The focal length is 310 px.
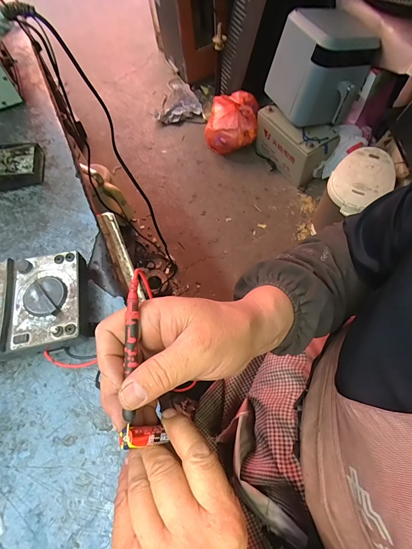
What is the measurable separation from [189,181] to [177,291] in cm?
58.9

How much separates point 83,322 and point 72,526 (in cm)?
19.5

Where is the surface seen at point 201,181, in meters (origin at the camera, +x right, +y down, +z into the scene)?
(-0.020, -0.458, 1.524)

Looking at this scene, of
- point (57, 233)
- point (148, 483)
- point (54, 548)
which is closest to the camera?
point (148, 483)

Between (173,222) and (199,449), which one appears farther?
(173,222)

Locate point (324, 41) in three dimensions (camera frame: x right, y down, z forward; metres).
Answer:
(0.429, -0.844, 1.119)

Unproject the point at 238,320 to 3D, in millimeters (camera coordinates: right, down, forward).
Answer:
(26, 37, 245)

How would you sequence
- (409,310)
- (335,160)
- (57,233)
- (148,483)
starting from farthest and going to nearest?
(335,160), (57,233), (409,310), (148,483)

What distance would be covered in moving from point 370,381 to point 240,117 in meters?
1.44

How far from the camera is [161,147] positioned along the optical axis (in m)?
1.62

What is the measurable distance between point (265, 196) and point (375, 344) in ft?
4.17

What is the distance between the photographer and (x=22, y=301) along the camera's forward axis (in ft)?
1.13

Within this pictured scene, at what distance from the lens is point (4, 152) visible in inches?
18.79

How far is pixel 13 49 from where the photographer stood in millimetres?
641

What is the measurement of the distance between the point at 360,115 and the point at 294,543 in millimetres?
1558

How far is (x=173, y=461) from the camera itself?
0.706 feet

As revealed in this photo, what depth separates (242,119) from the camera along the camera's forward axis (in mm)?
1436

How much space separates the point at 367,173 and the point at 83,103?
1.60 meters

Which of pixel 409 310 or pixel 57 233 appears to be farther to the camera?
pixel 57 233

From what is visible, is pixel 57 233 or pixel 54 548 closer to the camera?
pixel 54 548

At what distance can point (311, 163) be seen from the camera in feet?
4.43

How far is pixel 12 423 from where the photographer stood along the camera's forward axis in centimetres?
32.7

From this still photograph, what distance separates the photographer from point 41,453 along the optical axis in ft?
1.03
